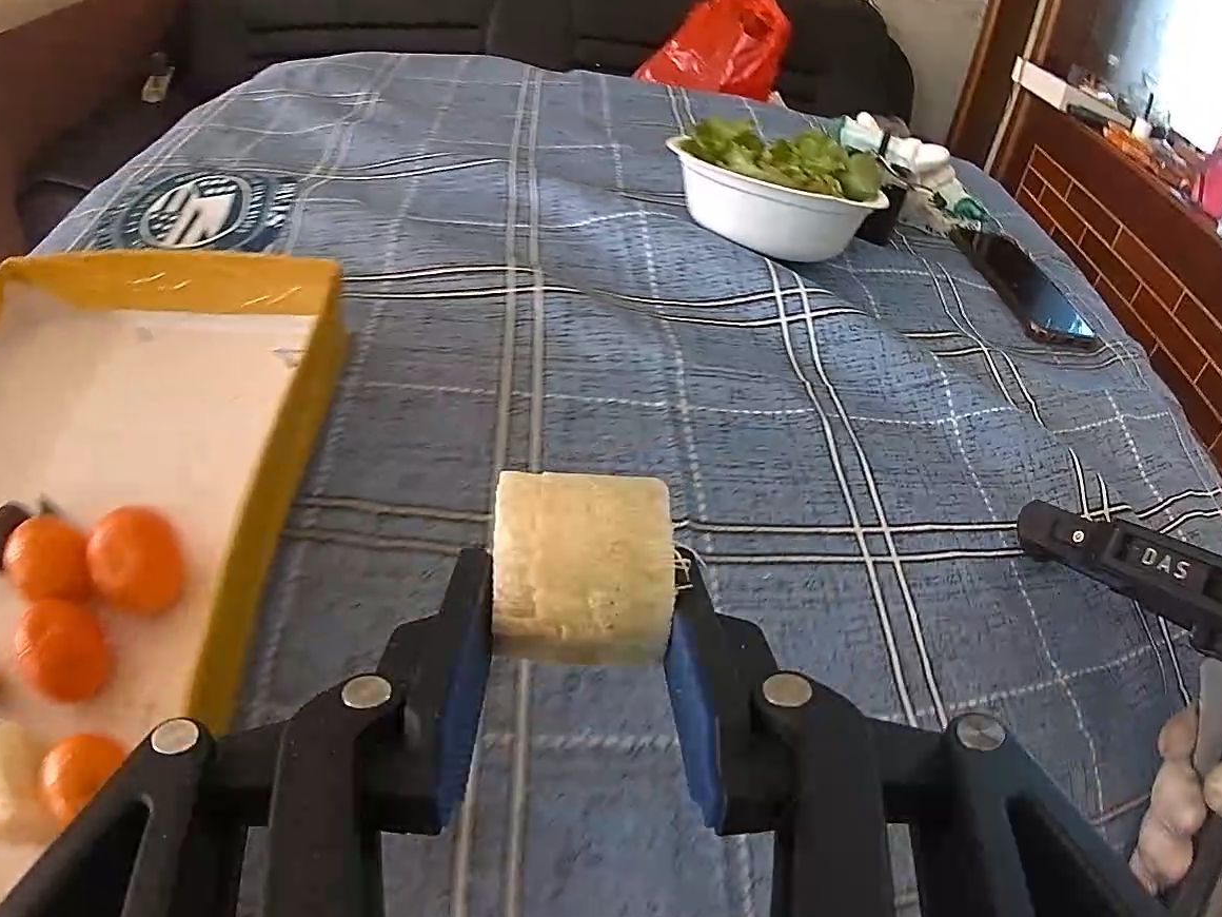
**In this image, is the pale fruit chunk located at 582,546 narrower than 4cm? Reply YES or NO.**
YES

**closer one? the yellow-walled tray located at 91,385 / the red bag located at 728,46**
the yellow-walled tray

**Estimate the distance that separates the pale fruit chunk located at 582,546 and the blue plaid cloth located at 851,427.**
approximately 24.6cm

